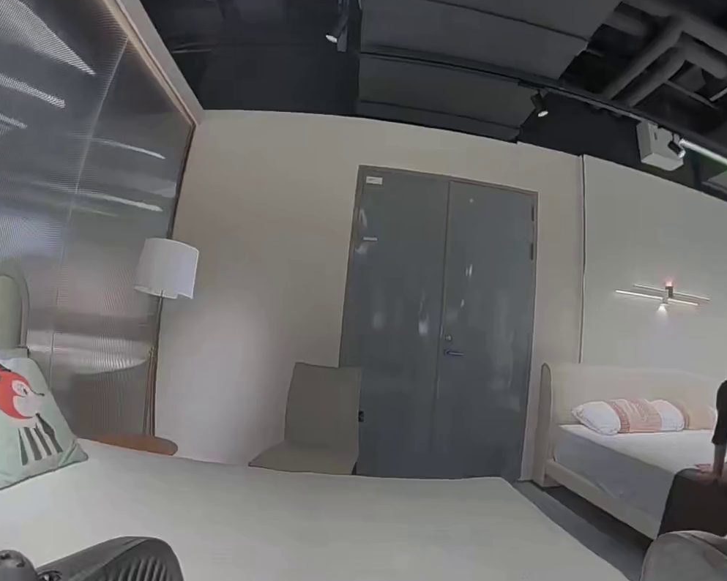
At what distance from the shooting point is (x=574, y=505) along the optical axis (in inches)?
87.20

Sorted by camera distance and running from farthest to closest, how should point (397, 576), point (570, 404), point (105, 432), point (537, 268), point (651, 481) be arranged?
point (537, 268) → point (570, 404) → point (105, 432) → point (651, 481) → point (397, 576)

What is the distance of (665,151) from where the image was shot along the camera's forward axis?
3.07m

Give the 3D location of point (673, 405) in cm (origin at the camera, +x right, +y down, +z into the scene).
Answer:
(232.2, 82.1, 245.0)

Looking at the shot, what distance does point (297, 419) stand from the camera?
2011mm

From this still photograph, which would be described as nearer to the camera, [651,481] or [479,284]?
[651,481]

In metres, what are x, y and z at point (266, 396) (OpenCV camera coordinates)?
(-0.703, 0.739, 2.851)

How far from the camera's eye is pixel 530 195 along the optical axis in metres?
3.15

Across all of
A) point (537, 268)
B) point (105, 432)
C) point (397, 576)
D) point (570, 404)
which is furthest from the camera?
point (537, 268)

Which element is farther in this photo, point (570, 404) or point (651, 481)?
point (570, 404)

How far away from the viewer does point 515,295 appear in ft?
9.93

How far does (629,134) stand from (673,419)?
2707mm

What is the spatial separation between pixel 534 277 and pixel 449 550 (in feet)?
8.65

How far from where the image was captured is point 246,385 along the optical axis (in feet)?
9.37

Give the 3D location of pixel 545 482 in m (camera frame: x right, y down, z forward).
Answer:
(1.322, 1.405, 2.628)

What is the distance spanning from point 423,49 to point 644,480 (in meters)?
2.75

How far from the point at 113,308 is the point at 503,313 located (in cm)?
266.8

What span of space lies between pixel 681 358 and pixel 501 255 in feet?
6.50

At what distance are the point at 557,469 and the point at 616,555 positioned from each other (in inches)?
39.09

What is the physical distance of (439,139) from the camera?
3185 millimetres

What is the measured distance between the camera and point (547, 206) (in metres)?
3.14

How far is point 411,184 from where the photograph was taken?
312.2 cm

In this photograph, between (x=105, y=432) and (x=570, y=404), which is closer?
(x=105, y=432)
